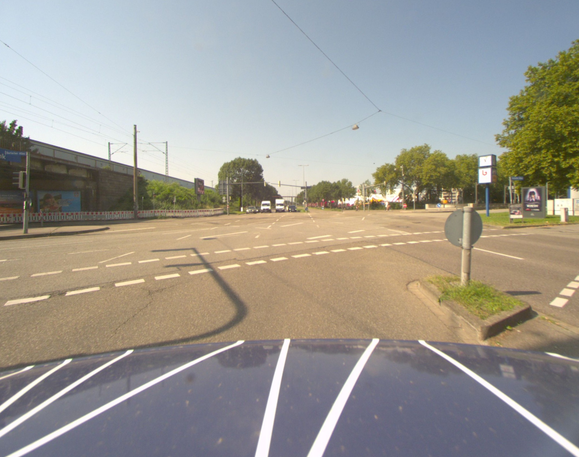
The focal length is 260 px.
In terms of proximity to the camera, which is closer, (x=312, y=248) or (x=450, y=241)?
(x=450, y=241)

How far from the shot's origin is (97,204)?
31473mm

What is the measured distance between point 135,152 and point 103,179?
17.7 ft

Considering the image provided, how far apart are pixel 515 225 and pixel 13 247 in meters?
25.3

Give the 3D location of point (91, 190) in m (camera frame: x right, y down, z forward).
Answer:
(-23.34, -4.55, 30.48)

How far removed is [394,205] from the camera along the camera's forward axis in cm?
6886

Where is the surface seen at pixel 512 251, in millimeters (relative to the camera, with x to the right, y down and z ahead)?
(7412, 731, 8849)

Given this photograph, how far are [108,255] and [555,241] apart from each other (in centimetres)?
1722

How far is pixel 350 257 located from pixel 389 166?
2649 inches

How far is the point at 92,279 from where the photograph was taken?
6.16 m

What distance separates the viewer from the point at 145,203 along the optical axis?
35.1 metres

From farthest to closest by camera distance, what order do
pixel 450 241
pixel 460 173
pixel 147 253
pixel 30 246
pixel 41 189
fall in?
pixel 460 173, pixel 41 189, pixel 30 246, pixel 147 253, pixel 450 241

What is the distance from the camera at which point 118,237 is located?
13870mm

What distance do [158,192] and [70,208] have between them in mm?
10818

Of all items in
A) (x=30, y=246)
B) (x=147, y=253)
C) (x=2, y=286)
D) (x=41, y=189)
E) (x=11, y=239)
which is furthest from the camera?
(x=41, y=189)

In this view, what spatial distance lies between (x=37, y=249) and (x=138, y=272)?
725 cm

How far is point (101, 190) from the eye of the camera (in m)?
31.7

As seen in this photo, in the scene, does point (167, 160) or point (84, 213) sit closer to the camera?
point (84, 213)

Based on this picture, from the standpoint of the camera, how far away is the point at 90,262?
7.81 m

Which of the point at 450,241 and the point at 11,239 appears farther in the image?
the point at 11,239

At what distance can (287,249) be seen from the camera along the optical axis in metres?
9.47

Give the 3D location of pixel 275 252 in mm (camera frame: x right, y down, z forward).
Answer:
(-479, 777, 8786)

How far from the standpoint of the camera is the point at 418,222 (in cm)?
2075
